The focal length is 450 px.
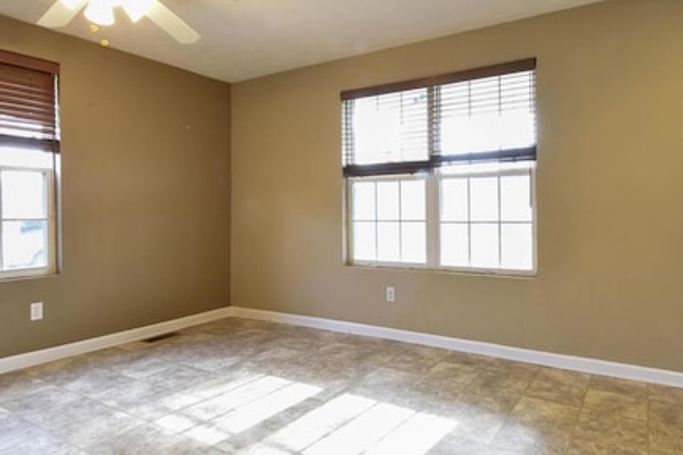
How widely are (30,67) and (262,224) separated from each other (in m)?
2.29

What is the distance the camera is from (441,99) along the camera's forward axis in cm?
367

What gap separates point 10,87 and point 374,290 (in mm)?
3226

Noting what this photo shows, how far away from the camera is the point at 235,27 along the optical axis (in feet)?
11.6

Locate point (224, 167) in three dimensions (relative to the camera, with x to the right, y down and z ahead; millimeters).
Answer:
(-1254, -661, 5044)

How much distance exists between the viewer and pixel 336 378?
124 inches

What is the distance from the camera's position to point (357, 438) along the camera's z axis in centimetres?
231

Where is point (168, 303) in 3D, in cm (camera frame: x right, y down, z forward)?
(-165, 73, 454)

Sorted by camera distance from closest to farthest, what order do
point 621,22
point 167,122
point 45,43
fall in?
point 621,22 → point 45,43 → point 167,122

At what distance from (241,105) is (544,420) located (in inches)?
164

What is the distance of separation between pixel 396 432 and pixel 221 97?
3.95m

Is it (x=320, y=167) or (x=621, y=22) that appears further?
(x=320, y=167)

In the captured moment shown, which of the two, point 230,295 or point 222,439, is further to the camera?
point 230,295

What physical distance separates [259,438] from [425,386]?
3.69ft

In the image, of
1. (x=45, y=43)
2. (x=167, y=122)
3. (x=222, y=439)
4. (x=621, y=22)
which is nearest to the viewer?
(x=222, y=439)

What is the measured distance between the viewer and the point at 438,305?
3.75 metres

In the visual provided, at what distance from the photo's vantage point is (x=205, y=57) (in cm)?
425

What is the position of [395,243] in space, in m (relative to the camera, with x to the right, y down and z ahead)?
(0.51, 0.14, 4.08)

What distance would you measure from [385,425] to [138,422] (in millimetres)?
1356

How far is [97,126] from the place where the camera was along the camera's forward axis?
3983 mm

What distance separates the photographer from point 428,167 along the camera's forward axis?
3779 mm

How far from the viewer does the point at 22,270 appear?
3669 mm
